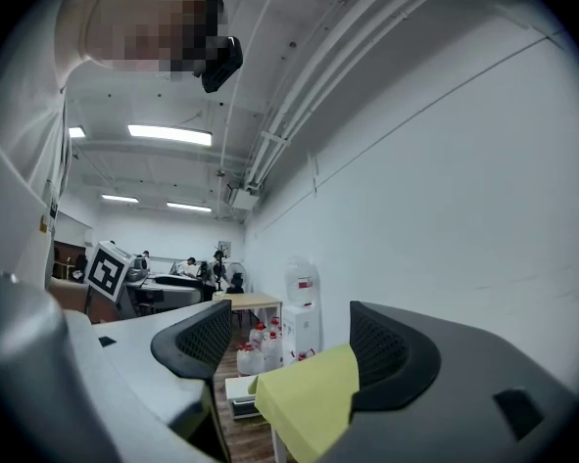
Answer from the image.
I want to know how far the point at <358, 106> is from the camera.
It's about 1.14 m away.
I want to know how far the point at <267, 181> is from the camera.
It's about 3.56 m away.
I want to know how far the point at <265, 158> is from the camera.
It's about 2.11 m away.
